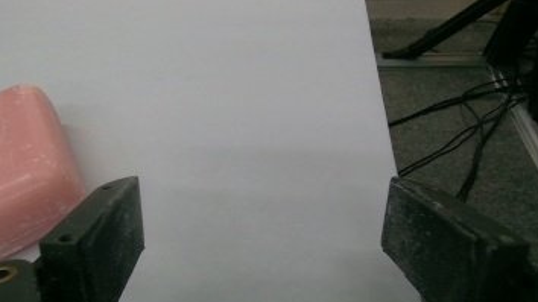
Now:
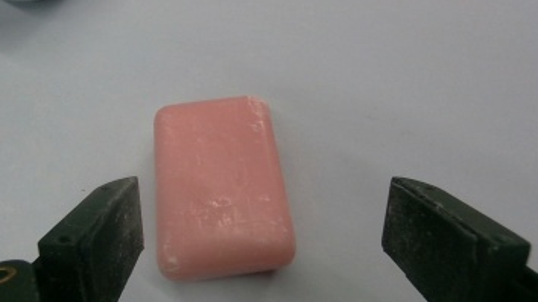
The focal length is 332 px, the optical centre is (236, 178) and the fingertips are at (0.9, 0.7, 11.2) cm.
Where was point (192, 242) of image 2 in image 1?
out of view
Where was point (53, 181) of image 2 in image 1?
out of view
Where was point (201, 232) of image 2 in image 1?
out of view
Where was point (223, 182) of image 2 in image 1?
out of view
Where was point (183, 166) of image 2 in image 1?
out of view
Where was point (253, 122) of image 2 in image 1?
[17, 99]
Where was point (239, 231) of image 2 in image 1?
[1, 179]
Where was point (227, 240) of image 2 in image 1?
out of view
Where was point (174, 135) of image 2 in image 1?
out of view
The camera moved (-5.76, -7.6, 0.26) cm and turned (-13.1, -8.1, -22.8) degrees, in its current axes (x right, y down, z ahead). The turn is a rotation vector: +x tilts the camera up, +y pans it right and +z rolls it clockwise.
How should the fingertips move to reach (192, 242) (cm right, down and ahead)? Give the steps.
Match in image 1: out of view, so can't triangulate
Depth by eye ≈ 11.9 cm
Right of the camera = (x - centre x) · depth / focal length = (192 - 236) · 11.9 / 332 = -1.6 cm
Down from the camera = (y - centre y) · depth / focal length = (242 - 178) · 11.9 / 332 = 2.3 cm
From the fingertips = (right, down, depth) - fingertips = (-1.6, 2.3, 11.9) - (0.9, 0.7, 11.2) = (-2.5, 1.6, 0.7) cm
Would the fingertips close on that exact spot? maybe
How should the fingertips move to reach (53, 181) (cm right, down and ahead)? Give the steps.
Match in image 1: out of view, so can't triangulate
Depth by eye ≈ 16.3 cm
Right of the camera = (x - centre x) · depth / focal length = (53 - 236) · 16.3 / 332 = -9.0 cm
Down from the camera = (y - centre y) · depth / focal length = (181 - 178) · 16.3 / 332 = 0.1 cm
From the fingertips = (right, down, depth) - fingertips = (-9.0, 0.1, 16.3) - (0.9, 0.7, 11.2) = (-9.9, -0.6, 5.1) cm
Would the fingertips close on that exact spot? no
